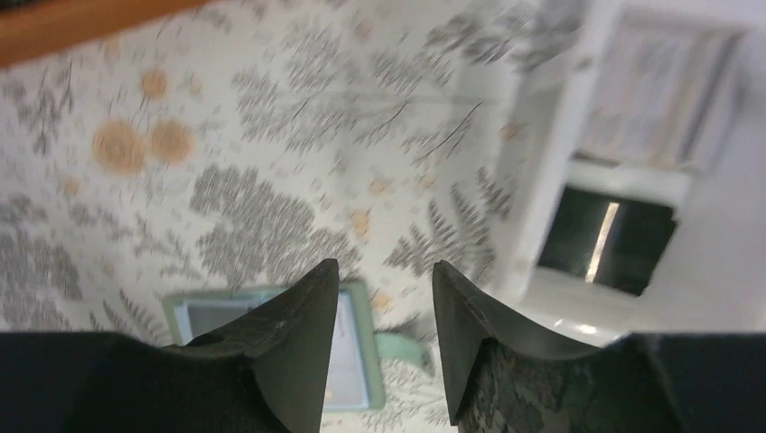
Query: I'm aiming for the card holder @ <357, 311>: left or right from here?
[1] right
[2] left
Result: 2
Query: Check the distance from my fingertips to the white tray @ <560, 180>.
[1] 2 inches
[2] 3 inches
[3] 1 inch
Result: 2
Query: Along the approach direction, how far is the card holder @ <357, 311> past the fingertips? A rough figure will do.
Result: 2 inches
